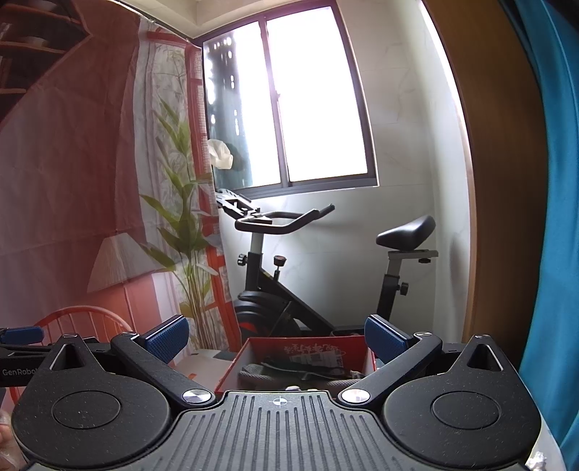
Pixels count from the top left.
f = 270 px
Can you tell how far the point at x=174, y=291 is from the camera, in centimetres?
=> 79.6 cm
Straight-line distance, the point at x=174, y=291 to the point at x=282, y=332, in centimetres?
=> 54.1 cm
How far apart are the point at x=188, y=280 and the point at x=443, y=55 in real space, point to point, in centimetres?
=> 106.1 cm
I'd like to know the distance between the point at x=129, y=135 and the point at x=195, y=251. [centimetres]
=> 45.0 cm
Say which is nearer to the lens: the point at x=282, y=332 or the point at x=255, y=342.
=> the point at x=255, y=342
